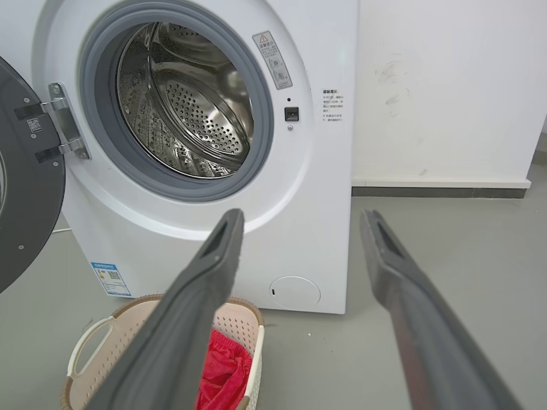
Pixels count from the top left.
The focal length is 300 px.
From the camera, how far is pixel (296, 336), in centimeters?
Around 67.7 cm.

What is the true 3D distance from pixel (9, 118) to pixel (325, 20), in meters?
That's roughly 0.496 m.

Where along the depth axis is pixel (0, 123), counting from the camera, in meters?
That's 0.466 m.

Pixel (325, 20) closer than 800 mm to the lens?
yes

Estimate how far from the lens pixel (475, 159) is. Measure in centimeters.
99.4 cm from the camera.

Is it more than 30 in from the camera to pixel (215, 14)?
no

